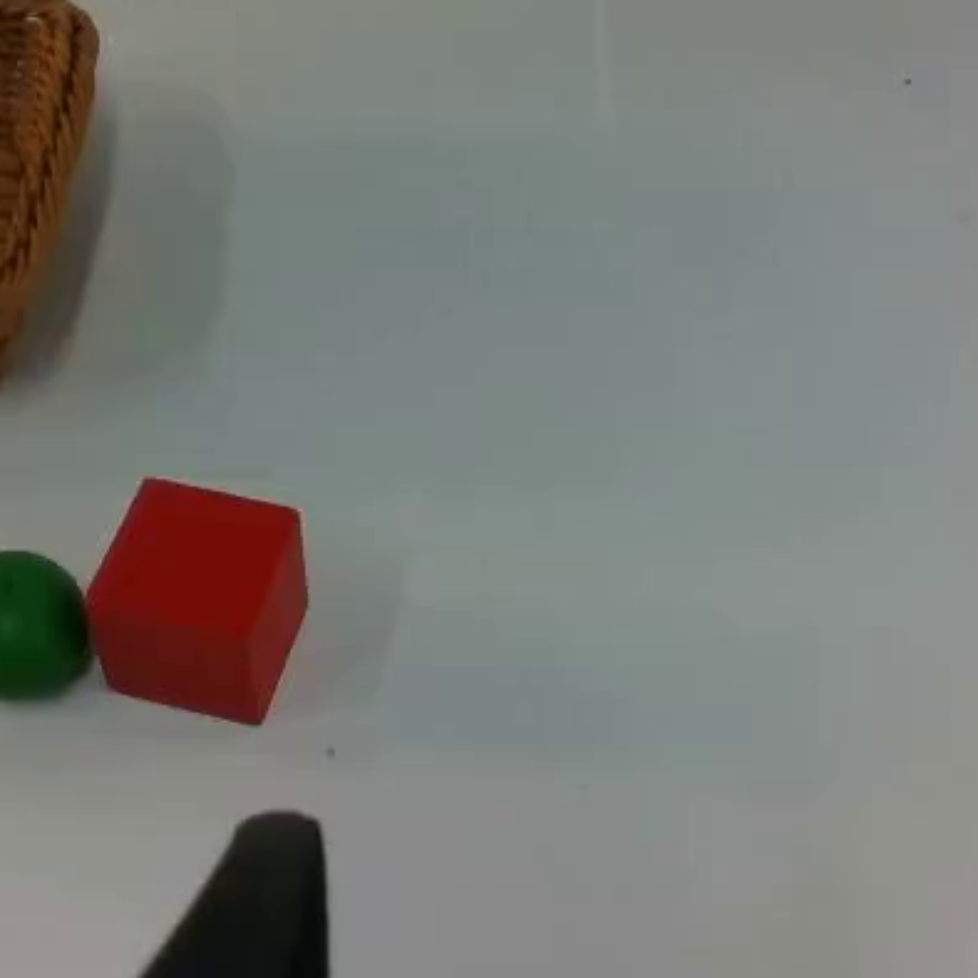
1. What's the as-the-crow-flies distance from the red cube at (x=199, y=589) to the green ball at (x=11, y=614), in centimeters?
5.5 cm.
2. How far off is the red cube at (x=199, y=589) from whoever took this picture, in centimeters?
42.7 cm.
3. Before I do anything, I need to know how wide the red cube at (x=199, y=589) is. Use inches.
2.6 in.
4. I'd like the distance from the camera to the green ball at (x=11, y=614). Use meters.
0.433 m.
